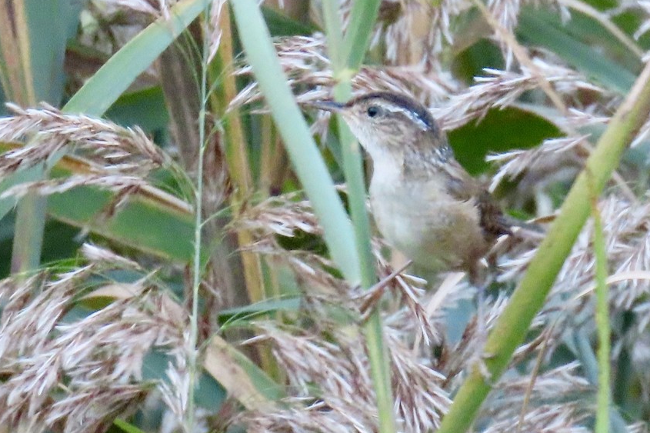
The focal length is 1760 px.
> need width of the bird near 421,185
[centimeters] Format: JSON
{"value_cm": 3.7}
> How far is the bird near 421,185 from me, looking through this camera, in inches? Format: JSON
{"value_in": 25.6}
